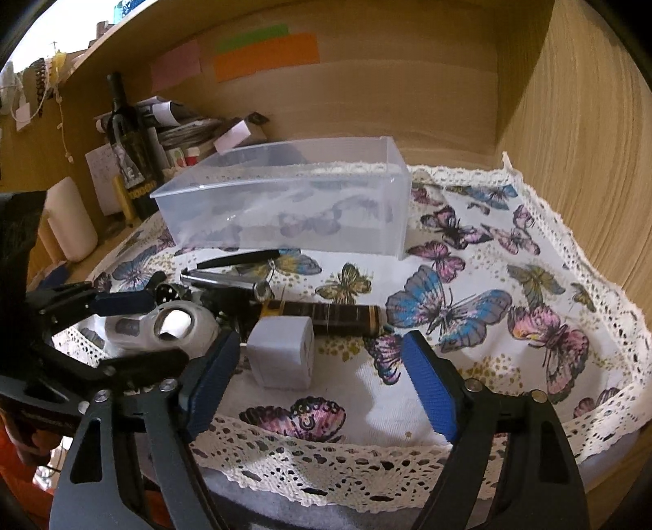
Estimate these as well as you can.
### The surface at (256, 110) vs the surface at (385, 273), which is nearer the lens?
The surface at (385, 273) sits closer.

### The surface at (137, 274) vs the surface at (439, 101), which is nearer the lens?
The surface at (137, 274) sits closer.

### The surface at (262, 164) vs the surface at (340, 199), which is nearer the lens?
The surface at (340, 199) sits closer.

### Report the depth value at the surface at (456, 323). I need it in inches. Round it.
Depth: 6 inches.

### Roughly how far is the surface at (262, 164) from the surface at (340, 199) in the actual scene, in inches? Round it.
It's about 9 inches.

